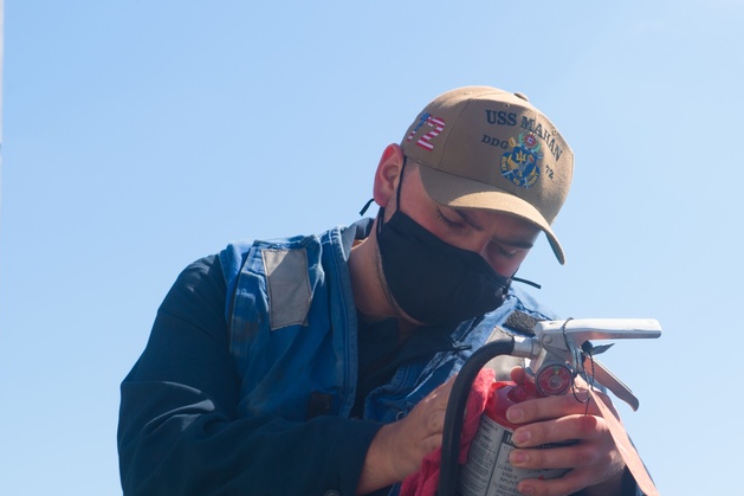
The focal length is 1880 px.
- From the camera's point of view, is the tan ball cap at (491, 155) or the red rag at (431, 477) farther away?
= tan ball cap
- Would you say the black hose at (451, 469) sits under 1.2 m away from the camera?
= No
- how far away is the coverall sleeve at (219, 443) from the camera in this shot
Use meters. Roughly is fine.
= 2.0
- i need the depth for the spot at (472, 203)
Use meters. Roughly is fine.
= 2.2
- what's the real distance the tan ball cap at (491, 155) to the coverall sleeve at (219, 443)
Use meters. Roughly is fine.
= 0.5
